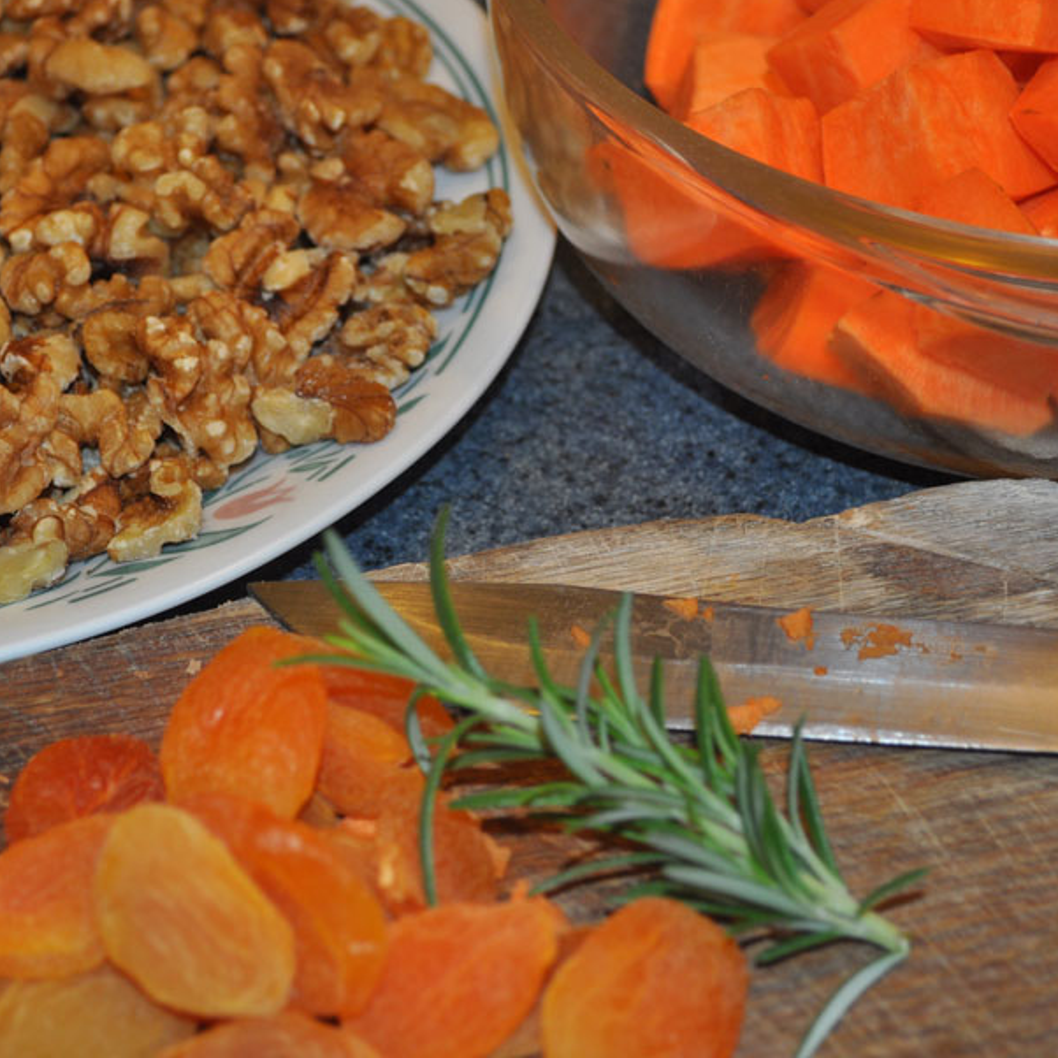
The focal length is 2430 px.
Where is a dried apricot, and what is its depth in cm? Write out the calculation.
Pixel: (308, 902)
Endpoints: (231, 795), (369, 995)
Apparent size = √((369 − 231)² + (995 − 795)²) = 243 px
Real size ≈ 3.9 cm
Depth = focal length × real size / apparent size = 2430 × 3.9 / 243 = 39.0 cm
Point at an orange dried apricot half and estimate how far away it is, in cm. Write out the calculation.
Pixel: (190, 918)
Endpoints: (109, 816), (271, 1013)
Apparent size = √((271 − 109)² + (1013 − 816)²) = 255 px
Real size ≈ 3.9 cm
Depth = focal length × real size / apparent size = 2430 × 3.9 / 255 = 37.2 cm
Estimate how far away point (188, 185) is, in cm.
54.2
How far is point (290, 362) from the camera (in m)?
0.52
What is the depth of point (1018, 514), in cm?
47.8
